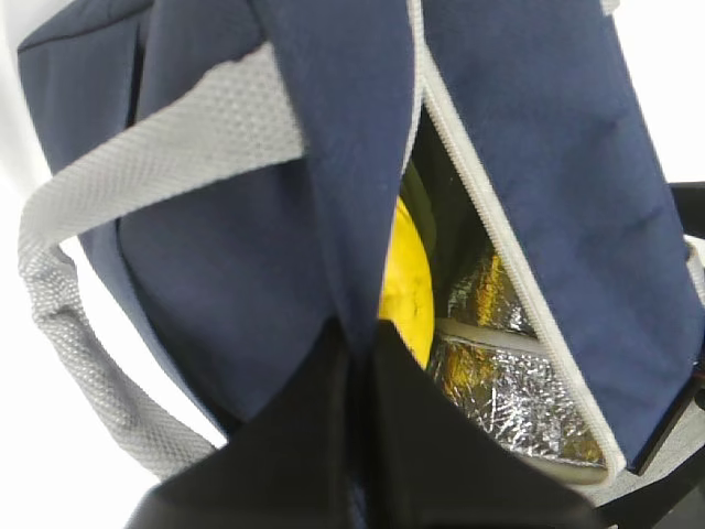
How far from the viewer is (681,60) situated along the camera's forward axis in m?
0.439

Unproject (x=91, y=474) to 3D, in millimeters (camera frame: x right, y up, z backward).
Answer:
(-151, -132, -317)

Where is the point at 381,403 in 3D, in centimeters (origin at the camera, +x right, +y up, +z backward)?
(0.4, -2.4, -8.4)

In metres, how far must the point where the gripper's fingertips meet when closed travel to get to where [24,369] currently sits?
0.252

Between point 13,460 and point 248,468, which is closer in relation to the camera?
point 248,468

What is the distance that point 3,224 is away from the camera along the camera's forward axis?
11.08 inches

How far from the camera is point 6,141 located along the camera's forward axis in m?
0.278

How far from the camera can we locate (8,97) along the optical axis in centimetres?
27.6

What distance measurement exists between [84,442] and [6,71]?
20.4cm

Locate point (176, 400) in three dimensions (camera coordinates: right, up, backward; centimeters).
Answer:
(-10.7, -9.4, -33.3)

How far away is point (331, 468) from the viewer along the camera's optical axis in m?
0.063

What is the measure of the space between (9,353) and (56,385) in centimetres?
3.0

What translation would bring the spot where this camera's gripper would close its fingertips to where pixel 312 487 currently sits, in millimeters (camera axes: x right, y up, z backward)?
(-7, 6, 62)

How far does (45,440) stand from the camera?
0.998 ft

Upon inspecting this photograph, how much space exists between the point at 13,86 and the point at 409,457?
293 millimetres

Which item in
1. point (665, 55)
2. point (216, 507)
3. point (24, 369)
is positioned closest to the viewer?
point (216, 507)

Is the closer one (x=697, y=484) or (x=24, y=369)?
(x=24, y=369)

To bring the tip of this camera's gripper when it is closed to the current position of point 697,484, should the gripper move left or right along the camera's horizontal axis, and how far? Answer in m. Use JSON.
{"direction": "right", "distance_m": 0.291}

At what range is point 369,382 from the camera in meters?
0.099

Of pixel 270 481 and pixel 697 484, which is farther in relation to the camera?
pixel 697 484

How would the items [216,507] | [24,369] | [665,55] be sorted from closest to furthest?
[216,507]
[24,369]
[665,55]

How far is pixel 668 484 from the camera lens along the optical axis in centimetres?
47.6

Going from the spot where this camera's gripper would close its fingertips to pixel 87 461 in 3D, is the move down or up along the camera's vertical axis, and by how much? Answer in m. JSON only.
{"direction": "down", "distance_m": 0.092}

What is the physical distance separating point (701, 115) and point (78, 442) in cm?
51.6

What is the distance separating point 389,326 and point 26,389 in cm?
26.7

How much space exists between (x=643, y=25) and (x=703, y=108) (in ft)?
0.301

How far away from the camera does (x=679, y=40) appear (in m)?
0.436
